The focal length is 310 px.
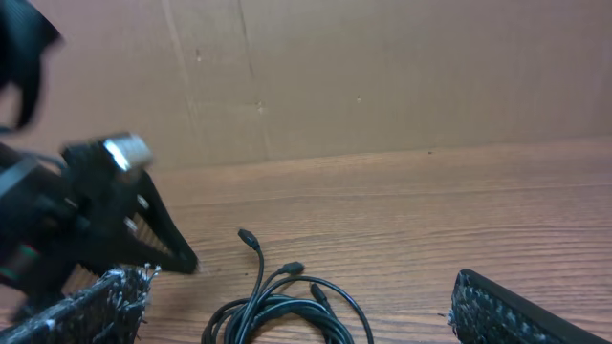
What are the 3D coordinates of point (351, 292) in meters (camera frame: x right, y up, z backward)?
(0.049, -0.125, -0.317)

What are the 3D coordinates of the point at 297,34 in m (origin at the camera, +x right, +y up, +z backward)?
(-0.010, 0.240, -0.548)

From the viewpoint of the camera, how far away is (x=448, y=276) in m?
0.317

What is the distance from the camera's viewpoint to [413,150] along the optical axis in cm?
60.5

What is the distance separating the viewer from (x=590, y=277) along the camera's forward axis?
0.293 metres

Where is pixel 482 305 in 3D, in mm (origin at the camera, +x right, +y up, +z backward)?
(47, -35, -81)

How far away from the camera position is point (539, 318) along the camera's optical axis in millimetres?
65

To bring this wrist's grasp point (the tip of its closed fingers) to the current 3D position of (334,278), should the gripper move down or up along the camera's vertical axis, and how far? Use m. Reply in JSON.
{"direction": "down", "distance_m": 0.083}

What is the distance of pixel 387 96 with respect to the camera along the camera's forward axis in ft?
1.879

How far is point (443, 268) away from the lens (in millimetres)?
327

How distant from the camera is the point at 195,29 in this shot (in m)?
0.564

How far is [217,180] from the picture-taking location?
1.987ft

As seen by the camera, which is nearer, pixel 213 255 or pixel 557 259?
pixel 557 259

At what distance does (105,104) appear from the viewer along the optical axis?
647 mm

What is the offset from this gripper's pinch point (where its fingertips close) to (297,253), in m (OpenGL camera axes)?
(-0.007, -0.068, -0.288)

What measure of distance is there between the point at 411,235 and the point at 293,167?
0.286 m

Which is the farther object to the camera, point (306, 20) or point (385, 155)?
point (385, 155)

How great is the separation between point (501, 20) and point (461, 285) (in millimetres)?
568

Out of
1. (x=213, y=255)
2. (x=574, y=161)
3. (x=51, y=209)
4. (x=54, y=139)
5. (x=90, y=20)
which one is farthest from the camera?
(x=54, y=139)

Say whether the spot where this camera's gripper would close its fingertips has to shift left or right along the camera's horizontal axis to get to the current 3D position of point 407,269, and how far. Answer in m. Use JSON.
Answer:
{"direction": "right", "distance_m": 0.113}

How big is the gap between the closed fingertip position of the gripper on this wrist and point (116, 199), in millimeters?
145

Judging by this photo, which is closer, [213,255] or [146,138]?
[213,255]

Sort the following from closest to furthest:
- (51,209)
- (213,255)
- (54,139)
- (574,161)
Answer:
1. (51,209)
2. (213,255)
3. (574,161)
4. (54,139)

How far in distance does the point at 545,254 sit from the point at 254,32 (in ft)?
1.747

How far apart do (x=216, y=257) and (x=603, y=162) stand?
58.5 cm

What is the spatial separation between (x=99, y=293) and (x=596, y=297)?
14.86 inches

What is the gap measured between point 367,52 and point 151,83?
424mm
